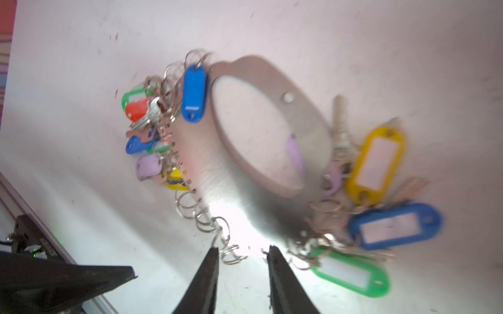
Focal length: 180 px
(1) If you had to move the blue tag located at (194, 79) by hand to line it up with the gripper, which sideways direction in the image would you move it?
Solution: right
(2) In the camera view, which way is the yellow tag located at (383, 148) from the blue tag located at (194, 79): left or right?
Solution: right
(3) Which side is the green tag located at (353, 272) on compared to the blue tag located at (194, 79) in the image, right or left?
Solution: right
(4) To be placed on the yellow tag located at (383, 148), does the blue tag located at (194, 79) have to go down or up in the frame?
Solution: down
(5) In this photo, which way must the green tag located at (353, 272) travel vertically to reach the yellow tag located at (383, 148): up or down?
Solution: up
